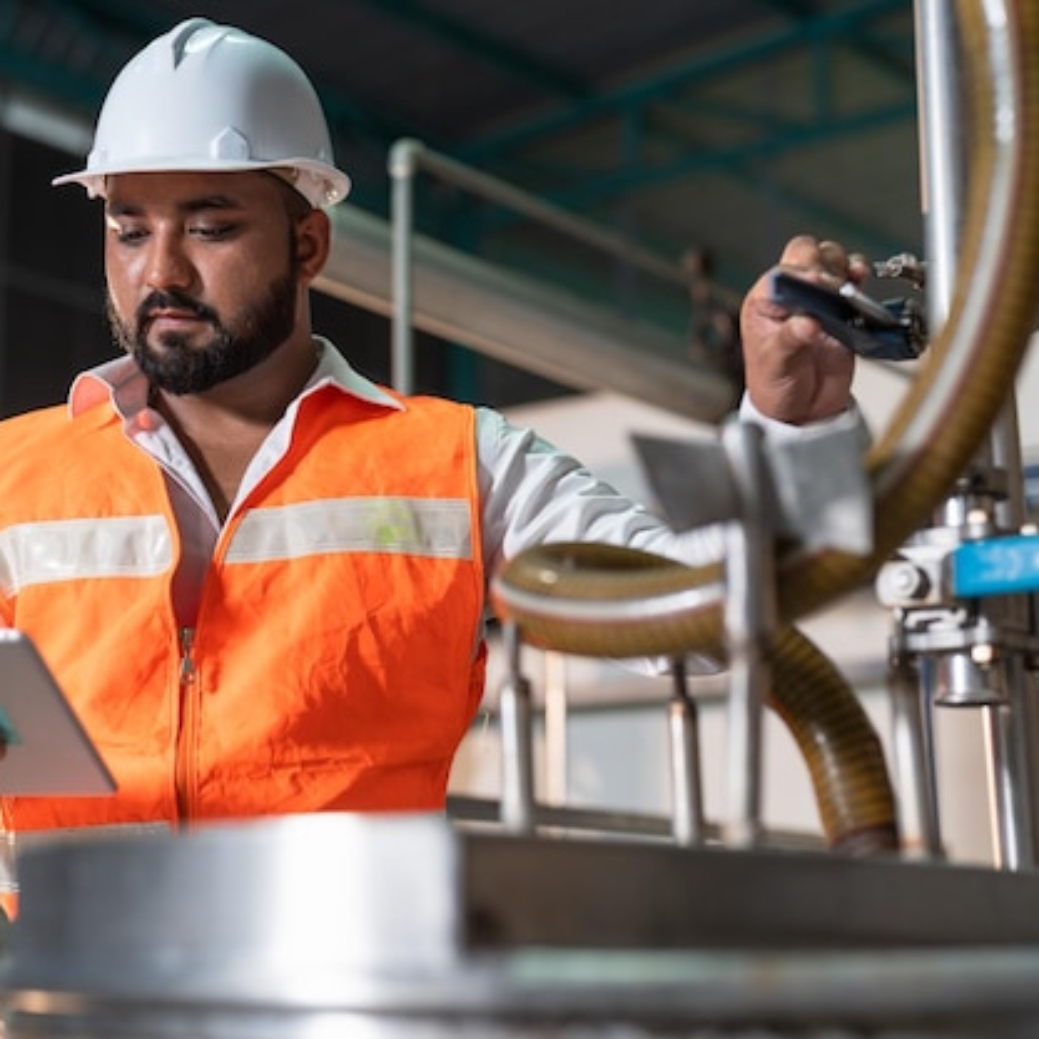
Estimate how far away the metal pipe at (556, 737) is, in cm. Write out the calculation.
Edge pixels: (554, 653), (554, 804)
Real size ~ 33.8 cm
Size in the image = 804 - 653 = 151 px
Focal length ~ 1840 px
Depth = focal length * real size / size in the image = 1840 * 33.8 / 151 = 411.9 cm
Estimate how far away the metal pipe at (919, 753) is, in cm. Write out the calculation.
Edge pixels: (905, 652), (923, 858)
Real size ~ 9.6 cm
Size in the image = sqrt((923 - 905)**2 + (858 - 652)**2) = 207 px
Depth = focal length * real size / size in the image = 1840 * 9.6 / 207 = 85.3 cm
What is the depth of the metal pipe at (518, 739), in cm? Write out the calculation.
Edge pixels: (513, 623), (518, 830)
Real size ~ 8.8 cm
Size in the image = sqrt((518 - 513)**2 + (830 - 623)**2) = 207 px
Depth = focal length * real size / size in the image = 1840 * 8.8 / 207 = 78.2 cm
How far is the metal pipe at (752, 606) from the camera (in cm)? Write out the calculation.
Edge pixels: (749, 420), (755, 846)
Real size ~ 17.0 cm
Size in the image = sqrt((755 - 749)**2 + (846 - 420)**2) = 426 px
Depth = focal length * real size / size in the image = 1840 * 17.0 / 426 = 73.4 cm
